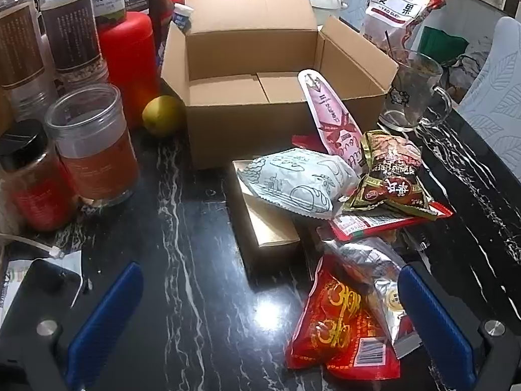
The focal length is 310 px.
Q1. From the camera, which is not to the left of the other, the pink-and-white packet @ <337, 128> or the yellow fruit @ <164, 114>?
A1. The pink-and-white packet

Q2. Project the centers of the pink-and-white packet @ <337, 128> and the yellow fruit @ <164, 114> onto the image's horizontal axis. Which end of the resulting interval, right or left, comes from the pink-and-white packet @ <337, 128>?
A2. Right

